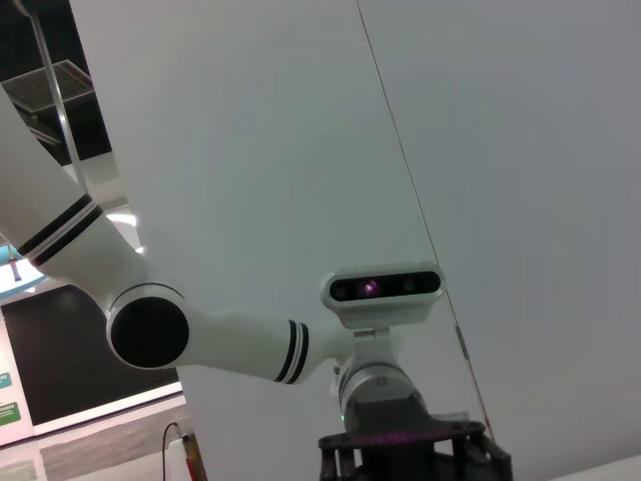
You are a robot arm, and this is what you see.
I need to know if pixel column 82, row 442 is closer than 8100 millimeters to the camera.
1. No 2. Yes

2

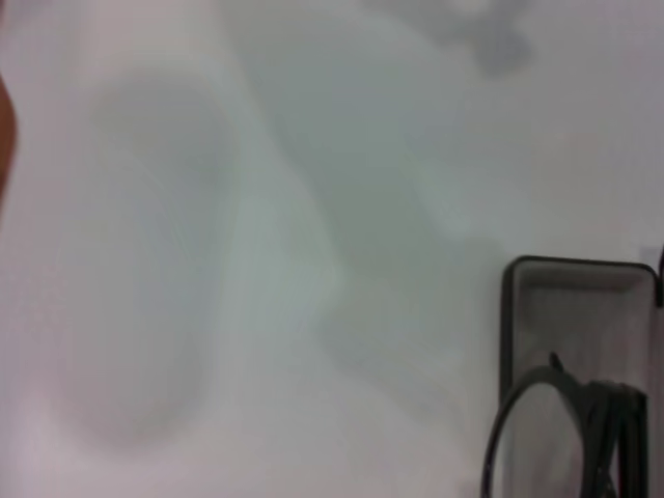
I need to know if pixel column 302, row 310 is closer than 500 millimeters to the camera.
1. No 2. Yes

2

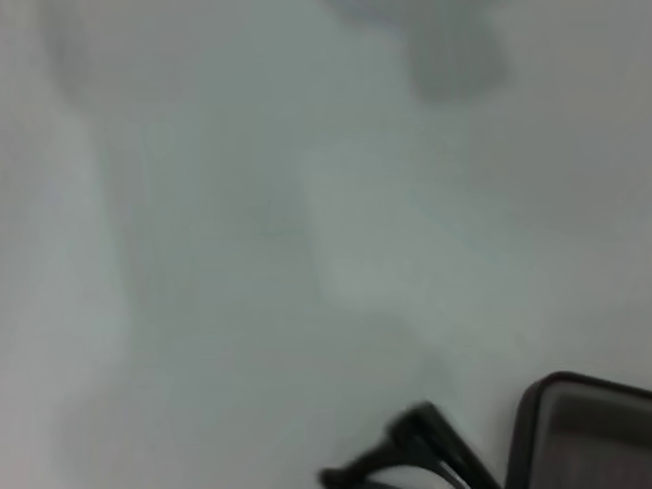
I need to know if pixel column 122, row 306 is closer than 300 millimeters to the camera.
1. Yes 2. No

1

